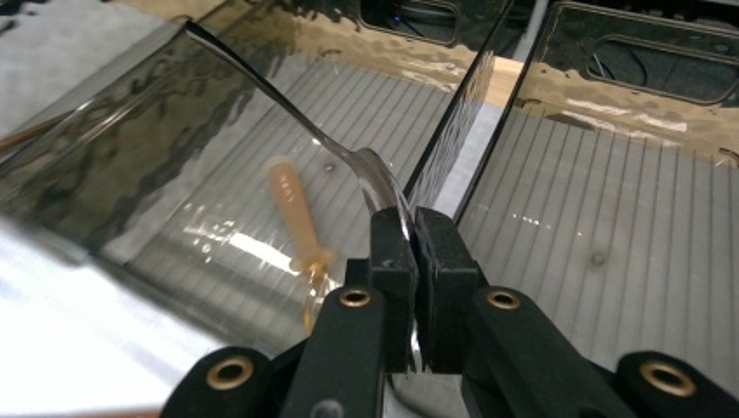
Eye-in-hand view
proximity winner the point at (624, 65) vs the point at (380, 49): The point at (624, 65)
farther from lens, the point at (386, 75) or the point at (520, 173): The point at (386, 75)
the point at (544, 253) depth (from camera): 0.219 m
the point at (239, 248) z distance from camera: 0.228 m
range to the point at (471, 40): 0.279 m
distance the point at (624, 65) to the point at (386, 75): 0.171 m
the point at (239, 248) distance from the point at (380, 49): 0.204 m
